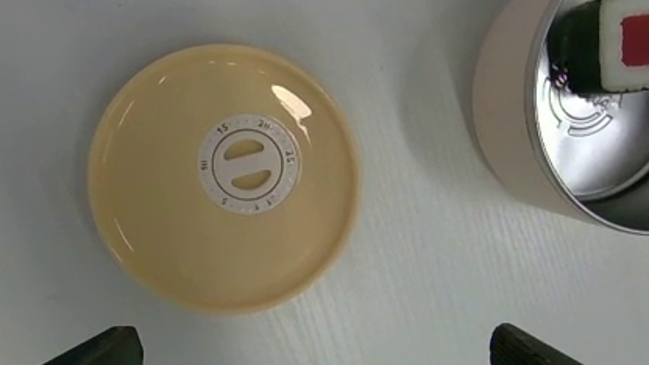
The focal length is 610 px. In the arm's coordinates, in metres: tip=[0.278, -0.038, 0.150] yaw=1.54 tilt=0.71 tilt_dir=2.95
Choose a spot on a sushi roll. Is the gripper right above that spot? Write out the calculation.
Sushi roll: at (621, 42)
Spot straight below the gripper: (274, 259)
Error right in the picture ≈ 0.146 m
Error up in the picture ≈ 0.092 m
Picture right, in the arm's axes = (cos(yaw), sin(yaw)) = (cos(1.54), sin(1.54)) = (0.031, 1.000)
Picture up, in the arm's axes = (-sin(yaw), cos(yaw)) = (-1.000, 0.031)
Move = error right · picture right + error up · picture up = 0.146 · (0.031, 1.000) + 0.092 · (-1.000, 0.031) = (-0.087, 0.149) m
Target = tip + move = (0.278, -0.038) + (-0.087, 0.149) = (0.191, 0.111) m
Distance to move = √((-0.087)² + 0.149²) = 0.173 m
Lined up (within 0.02 m)? 0.173 ≥ 0.02, so no
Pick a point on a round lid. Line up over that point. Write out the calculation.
Round lid: at (223, 156)
Spot straight below the gripper: (274, 259)
Error right in the picture ≈ -0.020 m
Error up in the picture ≈ 0.045 m
Picture right, in the arm's axes = (cos(yaw), sin(yaw)) = (cos(1.54), sin(1.54)) = (0.031, 1.000)
Picture up, in the arm's axes = (-sin(yaw), cos(yaw)) = (-1.000, 0.031)
Move = error right · picture right + error up · picture up = -0.020 · (0.031, 1.000) + 0.045 · (-1.000, 0.031) = (-0.046, -0.019) m
Target = tip + move = (0.278, -0.038) + (-0.046, -0.019) = (0.232, -0.057) m
Distance to move = √((-0.046)² + (-0.019)²) = 0.050 m
Lined up to begin with (within 0.02 m)? 0.050 ≥ 0.02, so no
